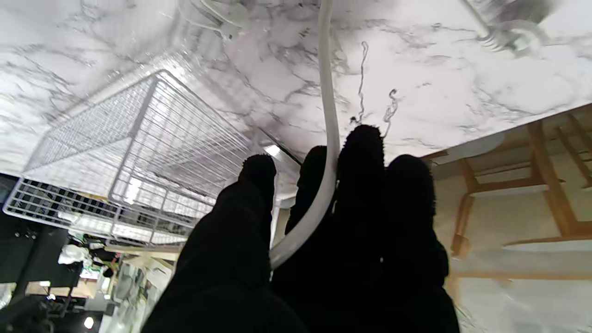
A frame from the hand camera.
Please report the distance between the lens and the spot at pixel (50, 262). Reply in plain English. The distance from the camera to the spot at pixel (50, 262) is 113.3 centimetres.
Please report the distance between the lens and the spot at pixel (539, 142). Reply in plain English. The distance from the camera to the spot at pixel (539, 142) is 53.1 centimetres.
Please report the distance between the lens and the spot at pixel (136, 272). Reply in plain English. The distance from the camera to the spot at pixel (136, 272) is 260.5 centimetres.
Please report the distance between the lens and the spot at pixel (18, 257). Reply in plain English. The distance from the camera to the spot at pixel (18, 257) is 98.8 centimetres.
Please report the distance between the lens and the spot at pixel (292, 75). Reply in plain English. The distance from the camera to the spot at pixel (292, 75) is 27.3 centimetres.
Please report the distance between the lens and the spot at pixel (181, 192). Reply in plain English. The distance from the camera to the spot at pixel (181, 192) is 65.4 centimetres.
